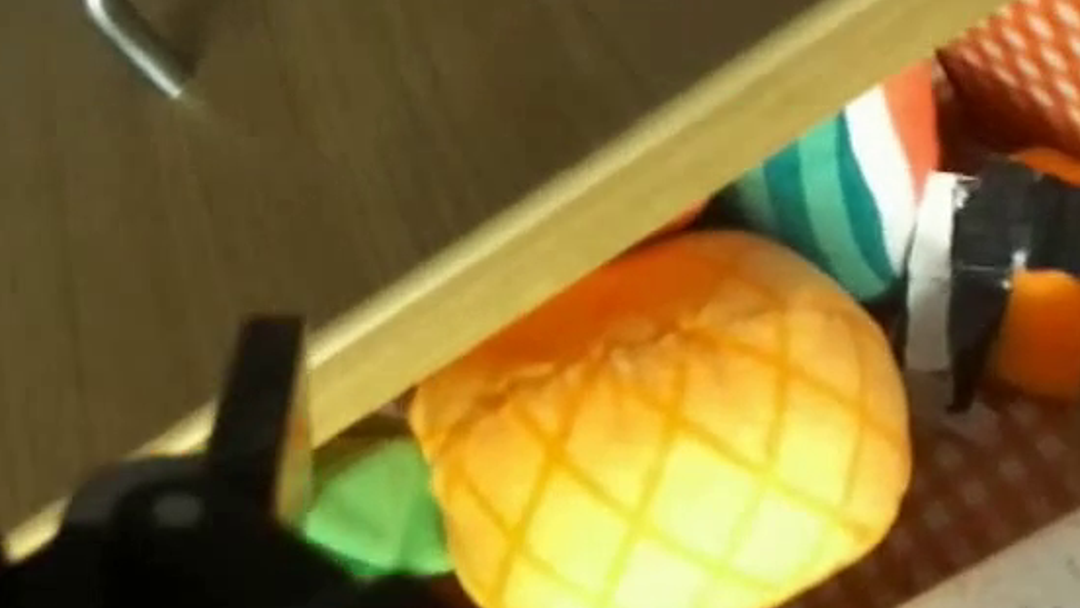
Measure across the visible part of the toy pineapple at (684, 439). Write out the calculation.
Real size ≈ 9.8 cm
Edges: (448, 558), (886, 338)
Apparent size = √((886 - 448)² + (558 - 338)²) = 490 px
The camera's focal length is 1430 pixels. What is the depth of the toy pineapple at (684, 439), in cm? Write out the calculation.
Depth = focal length × real size / apparent size = 1430 × 9.8 / 490 = 28.6 cm
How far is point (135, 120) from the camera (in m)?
0.271
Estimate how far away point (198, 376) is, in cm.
22.2
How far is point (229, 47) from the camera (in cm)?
26.7
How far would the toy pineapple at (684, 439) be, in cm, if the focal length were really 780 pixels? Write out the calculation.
Depth = focal length × real size / apparent size = 780 × 9.8 / 490 = 15.6 cm
